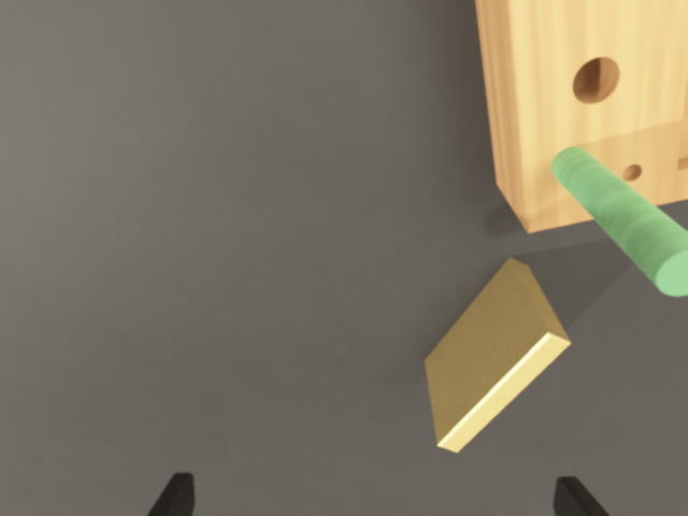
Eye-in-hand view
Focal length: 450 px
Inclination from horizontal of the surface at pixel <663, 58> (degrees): 0 degrees
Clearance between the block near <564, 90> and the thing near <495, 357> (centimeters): 3.5cm
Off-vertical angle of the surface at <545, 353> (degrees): 90 degrees
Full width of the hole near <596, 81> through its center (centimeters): 1.2cm
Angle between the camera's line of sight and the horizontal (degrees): 58 degrees
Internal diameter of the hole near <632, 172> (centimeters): 0.5cm
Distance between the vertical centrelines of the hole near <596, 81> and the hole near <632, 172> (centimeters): 3.1cm
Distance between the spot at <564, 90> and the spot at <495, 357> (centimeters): 10.0cm
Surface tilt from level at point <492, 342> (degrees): 90 degrees
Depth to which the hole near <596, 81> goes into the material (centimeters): 1.5cm
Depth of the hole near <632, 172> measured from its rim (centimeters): 0.3cm
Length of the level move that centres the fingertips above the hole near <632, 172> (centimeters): 10.0cm
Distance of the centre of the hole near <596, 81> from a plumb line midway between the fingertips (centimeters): 10.8cm
